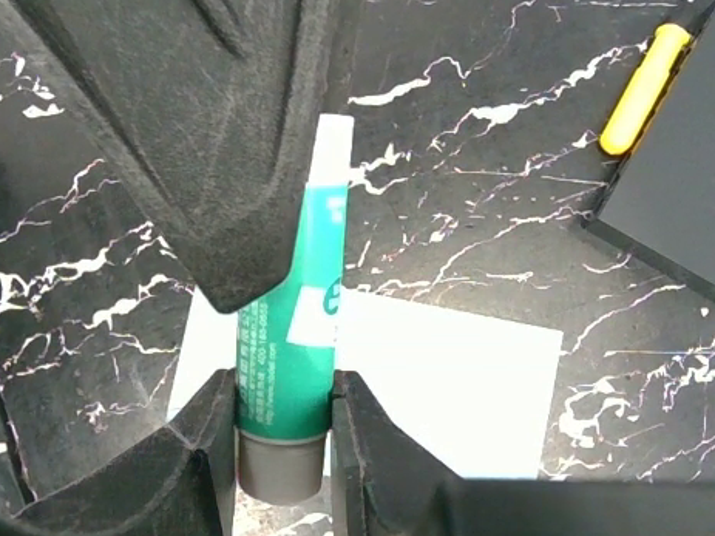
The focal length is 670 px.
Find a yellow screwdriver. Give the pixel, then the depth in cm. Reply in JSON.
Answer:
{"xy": [647, 90], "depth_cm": 40.3}

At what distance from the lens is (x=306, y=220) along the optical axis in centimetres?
11.5

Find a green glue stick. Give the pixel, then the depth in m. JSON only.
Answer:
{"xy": [291, 373], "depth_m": 0.121}

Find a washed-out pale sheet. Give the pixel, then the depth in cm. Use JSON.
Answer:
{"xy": [453, 382], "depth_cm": 39.4}

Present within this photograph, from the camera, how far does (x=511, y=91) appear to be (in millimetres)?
420

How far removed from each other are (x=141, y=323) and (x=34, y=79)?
0.565ft

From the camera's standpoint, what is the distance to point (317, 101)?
9.6cm

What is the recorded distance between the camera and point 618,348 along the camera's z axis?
0.40 meters

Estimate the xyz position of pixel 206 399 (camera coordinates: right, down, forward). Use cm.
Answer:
(-2.7, 2.4, 11.9)

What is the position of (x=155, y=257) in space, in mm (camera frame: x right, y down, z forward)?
(-124, -6, 406)

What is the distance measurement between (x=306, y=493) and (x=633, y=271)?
1.081ft

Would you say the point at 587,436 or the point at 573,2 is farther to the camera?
the point at 573,2

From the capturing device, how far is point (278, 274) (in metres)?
0.10

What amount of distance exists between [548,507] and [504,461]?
14.83 inches

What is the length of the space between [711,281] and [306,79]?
35.3 cm

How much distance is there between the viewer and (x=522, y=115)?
0.42 m

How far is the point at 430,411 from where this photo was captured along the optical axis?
39.1cm

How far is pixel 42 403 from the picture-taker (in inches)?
15.48

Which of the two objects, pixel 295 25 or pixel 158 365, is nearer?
pixel 295 25
